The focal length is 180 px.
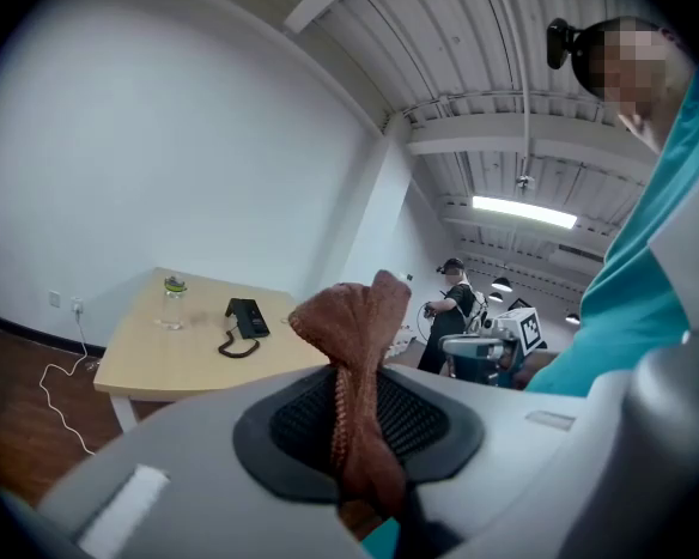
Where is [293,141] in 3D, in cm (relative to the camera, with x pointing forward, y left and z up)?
(113.0, 41.1, 103.6)

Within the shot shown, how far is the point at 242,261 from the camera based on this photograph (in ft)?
3.867

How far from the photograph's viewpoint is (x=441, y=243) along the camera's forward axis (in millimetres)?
3634

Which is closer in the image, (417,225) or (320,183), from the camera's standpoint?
(320,183)

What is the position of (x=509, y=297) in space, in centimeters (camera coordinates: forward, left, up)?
(395.0, -428.9, -47.5)

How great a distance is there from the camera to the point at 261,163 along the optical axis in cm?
104.1

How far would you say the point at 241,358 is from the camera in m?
0.494

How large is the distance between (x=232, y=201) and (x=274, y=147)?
488 millimetres

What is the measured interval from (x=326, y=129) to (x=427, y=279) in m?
3.250

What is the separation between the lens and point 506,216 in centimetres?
246.5

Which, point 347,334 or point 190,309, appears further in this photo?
point 190,309

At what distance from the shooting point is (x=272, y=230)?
126.5 centimetres

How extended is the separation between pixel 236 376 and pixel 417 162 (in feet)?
9.322

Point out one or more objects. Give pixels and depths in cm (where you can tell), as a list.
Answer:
- cloth (353,334)
- phone (244,320): 63.4 cm

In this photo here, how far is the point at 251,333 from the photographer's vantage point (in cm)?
61.5

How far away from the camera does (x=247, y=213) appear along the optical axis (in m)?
1.097

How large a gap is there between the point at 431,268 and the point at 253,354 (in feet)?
12.231

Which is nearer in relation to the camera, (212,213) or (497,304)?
(212,213)
